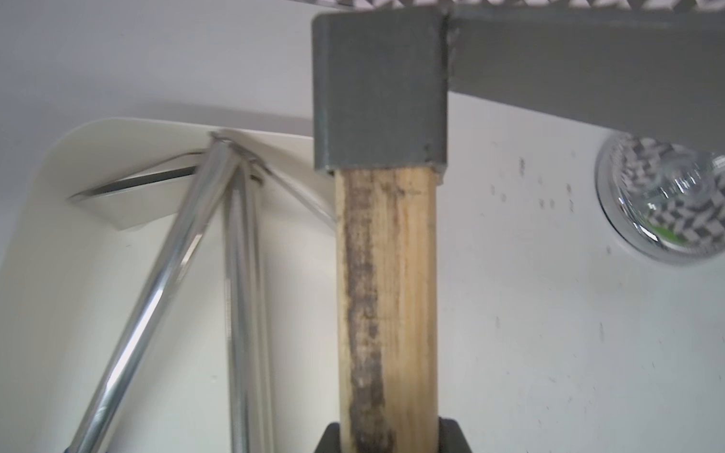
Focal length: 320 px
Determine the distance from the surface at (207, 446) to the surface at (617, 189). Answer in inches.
About 17.5 in, straight-line.

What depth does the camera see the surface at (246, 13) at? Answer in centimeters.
The depth is 41.0 cm.

